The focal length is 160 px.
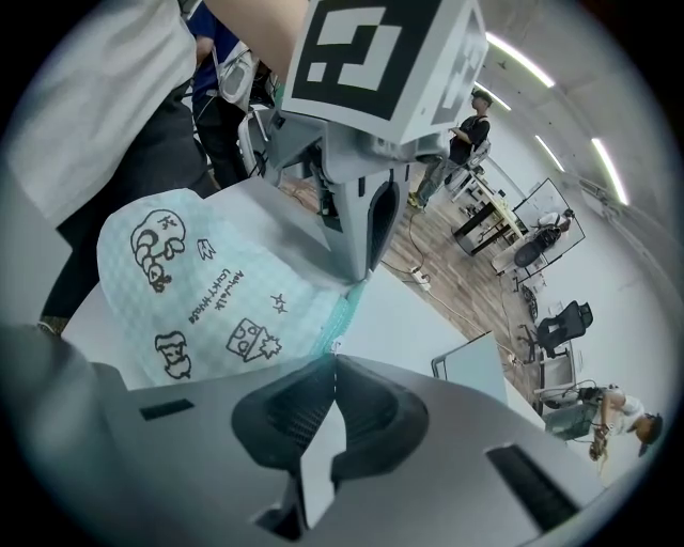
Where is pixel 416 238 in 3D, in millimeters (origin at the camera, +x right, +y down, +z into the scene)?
(801, -367, 1549)

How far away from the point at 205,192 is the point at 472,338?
188.1cm

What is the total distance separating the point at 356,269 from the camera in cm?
14.2

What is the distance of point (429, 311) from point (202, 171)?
362 millimetres

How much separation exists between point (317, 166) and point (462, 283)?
6.313ft

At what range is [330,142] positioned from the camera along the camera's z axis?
0.063m

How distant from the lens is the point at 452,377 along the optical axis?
0.131m

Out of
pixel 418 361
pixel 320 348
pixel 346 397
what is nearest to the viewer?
pixel 346 397

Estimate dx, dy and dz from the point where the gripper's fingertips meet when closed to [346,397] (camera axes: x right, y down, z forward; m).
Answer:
(0.012, 0.024, -0.020)

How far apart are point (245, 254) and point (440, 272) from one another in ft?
5.550

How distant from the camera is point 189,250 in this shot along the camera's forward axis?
82mm

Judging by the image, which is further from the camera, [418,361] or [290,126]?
[418,361]

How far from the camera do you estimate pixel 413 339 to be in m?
0.157

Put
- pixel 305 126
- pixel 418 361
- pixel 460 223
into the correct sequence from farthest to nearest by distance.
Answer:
pixel 460 223 → pixel 418 361 → pixel 305 126

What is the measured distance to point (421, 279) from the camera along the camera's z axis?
1263 mm

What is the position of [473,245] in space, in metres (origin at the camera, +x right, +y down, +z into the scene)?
(2.024, -0.437, 1.980)

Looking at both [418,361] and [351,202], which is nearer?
[351,202]

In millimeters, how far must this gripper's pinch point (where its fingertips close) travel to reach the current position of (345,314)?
36

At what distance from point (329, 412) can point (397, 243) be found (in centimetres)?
147.0

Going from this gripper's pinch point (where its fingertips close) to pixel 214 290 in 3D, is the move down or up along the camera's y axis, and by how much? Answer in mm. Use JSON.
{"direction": "up", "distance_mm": 43}

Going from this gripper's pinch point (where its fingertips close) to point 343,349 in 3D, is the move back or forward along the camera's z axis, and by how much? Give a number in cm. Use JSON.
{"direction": "forward", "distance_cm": 2.5}

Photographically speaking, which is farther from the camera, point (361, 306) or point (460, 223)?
point (460, 223)

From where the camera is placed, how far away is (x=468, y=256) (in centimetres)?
179.8

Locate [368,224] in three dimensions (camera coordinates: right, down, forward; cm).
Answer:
(2.2, -3.7, 11.6)

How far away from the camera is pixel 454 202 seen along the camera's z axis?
8.721ft

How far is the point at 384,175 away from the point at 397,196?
2.7cm

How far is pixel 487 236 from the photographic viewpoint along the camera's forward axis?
2177mm
